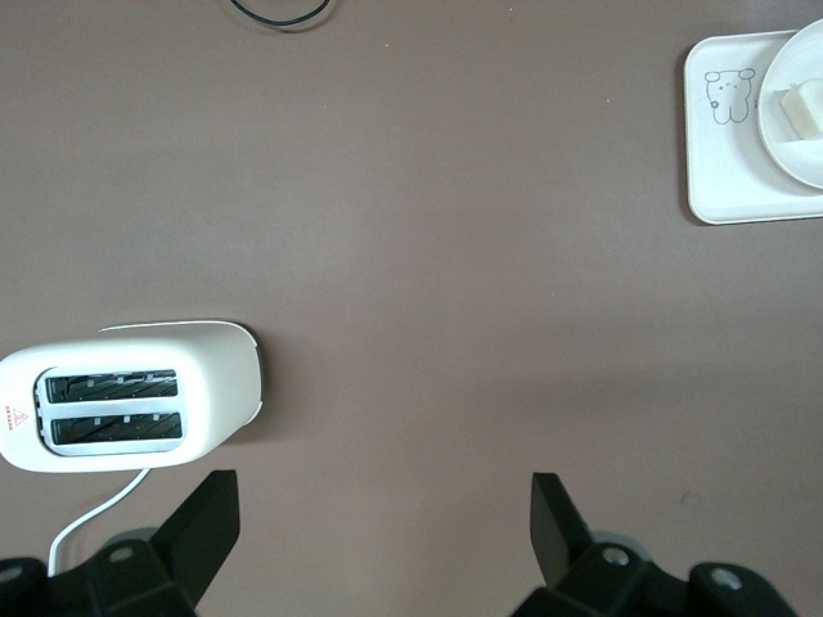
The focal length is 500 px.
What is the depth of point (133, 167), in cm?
61.6
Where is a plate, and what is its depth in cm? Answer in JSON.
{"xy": [799, 63], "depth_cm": 59.8}
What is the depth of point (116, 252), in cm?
62.4
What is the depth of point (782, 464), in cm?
63.6
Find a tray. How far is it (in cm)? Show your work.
Pixel: (738, 185)
Edges: (743, 35), (757, 220)
Apparent span = sqrt((757 - 743)^2 + (220 - 35)^2) = 186 px
True span: about 22.2 cm
Depth = focal length * true span / apparent span = 500 * 22.2 / 186 = 59.7 cm
